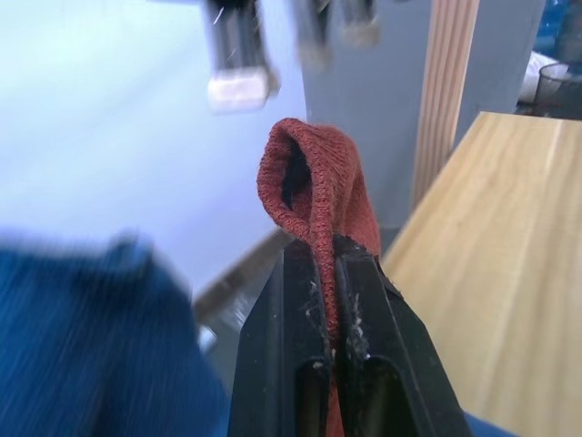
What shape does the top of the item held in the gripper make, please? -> Its top curls over into a rounded loop.
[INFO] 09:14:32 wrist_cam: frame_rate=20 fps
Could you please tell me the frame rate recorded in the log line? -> The recorded frame rate is 20 fps.
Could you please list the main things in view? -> Rust-red cloth item, black gripper jaws, blue fabric, wooden surface
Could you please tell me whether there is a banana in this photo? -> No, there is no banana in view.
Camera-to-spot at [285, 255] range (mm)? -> 79
